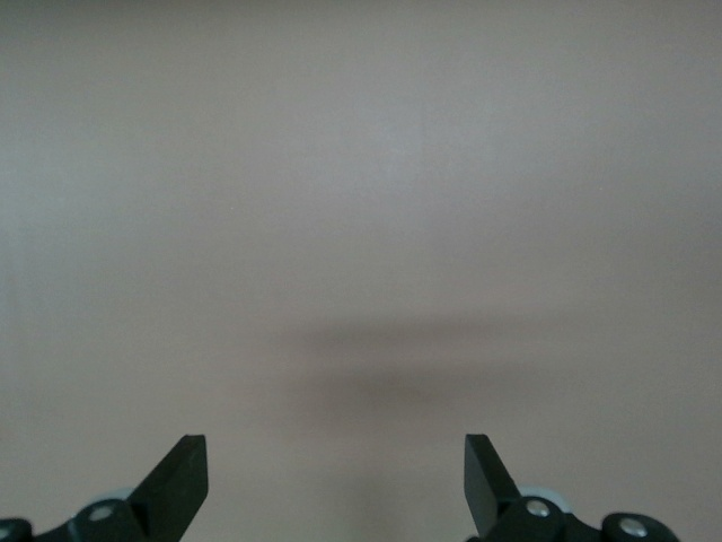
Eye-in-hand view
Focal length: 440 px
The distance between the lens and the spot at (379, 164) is 551 millimeters.
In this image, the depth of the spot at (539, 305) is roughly 561 millimeters.
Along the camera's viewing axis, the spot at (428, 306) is 573 millimeters out.
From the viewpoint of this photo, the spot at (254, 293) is 588 millimeters away.
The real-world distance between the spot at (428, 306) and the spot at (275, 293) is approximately 203 millimeters.
